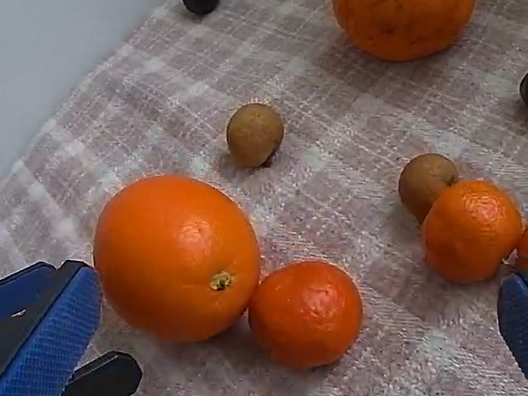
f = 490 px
the mandarin @ (305, 313) ↔ the large orange @ (177, 257) distance - 46 mm
the mandarin width (real) - 40 mm
measured depth of the mandarin - 156 mm
